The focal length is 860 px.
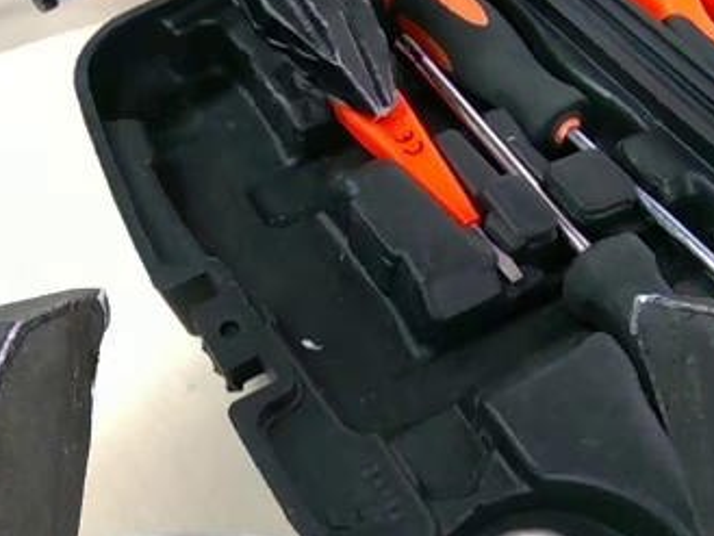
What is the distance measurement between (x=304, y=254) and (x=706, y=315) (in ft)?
0.500

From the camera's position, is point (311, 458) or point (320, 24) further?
point (320, 24)

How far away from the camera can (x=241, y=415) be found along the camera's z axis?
18.0 centimetres

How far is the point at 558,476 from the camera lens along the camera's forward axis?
17.8 centimetres

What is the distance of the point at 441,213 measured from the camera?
22.0cm

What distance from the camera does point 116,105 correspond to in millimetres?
255

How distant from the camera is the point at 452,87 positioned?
24.9 cm

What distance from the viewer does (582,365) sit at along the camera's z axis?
194mm

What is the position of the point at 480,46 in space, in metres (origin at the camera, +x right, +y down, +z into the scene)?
(0.036, -0.065, 0.255)

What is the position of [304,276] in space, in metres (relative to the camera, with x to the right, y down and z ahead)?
(-0.014, 0.002, 0.230)

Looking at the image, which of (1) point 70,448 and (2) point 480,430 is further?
(2) point 480,430

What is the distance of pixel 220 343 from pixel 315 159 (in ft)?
0.266

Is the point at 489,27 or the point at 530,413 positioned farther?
the point at 489,27

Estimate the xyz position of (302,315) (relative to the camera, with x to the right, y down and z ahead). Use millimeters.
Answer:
(-14, 12, 223)

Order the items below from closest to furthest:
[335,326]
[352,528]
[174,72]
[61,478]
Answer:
[61,478], [352,528], [335,326], [174,72]

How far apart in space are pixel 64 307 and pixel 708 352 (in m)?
0.068

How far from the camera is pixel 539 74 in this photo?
248 mm

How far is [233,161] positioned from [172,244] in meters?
0.050

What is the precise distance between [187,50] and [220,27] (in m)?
0.013

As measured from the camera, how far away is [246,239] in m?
0.237

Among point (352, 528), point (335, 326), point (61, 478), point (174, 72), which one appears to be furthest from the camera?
point (174, 72)

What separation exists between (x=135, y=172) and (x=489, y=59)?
0.350ft

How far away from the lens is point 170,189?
24.3 cm
